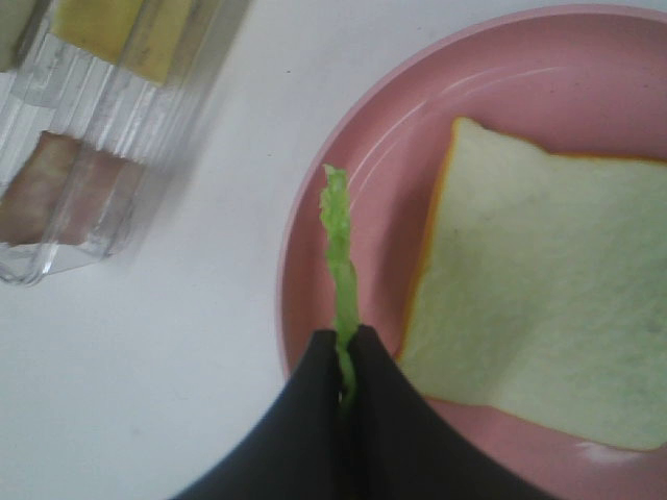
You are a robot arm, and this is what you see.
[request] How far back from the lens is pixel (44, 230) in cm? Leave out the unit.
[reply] 21.0
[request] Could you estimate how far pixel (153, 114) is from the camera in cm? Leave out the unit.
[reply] 24.9
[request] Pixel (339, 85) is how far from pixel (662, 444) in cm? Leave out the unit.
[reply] 18.7
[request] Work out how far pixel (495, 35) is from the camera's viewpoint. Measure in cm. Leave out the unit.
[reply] 19.7
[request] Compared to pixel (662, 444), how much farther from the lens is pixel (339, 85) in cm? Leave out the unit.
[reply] 5.2
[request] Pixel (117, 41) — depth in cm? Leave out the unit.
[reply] 20.1
